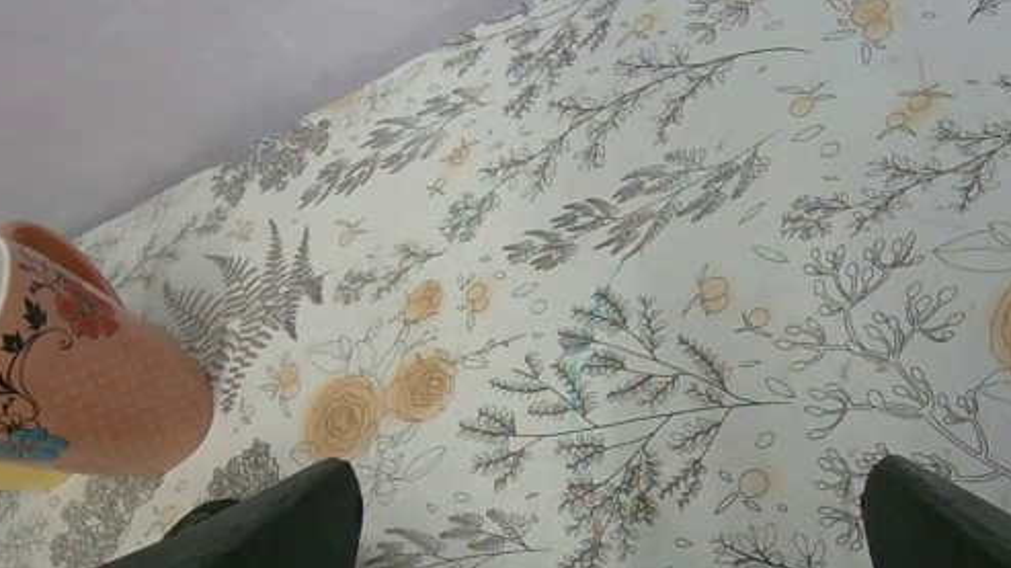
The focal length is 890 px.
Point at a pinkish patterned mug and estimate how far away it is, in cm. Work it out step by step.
Location: (23, 374)
Endpoints: (25, 459), (68, 269)
Size in the image = √((68 - 25)² + (459 - 269)²) = 195 px
True size ≈ 7.3 cm
Depth = focal length × true size / size in the image = 890 × 7.3 / 195 = 33.3 cm
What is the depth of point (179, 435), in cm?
37.8
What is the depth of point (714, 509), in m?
0.267
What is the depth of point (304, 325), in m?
0.387
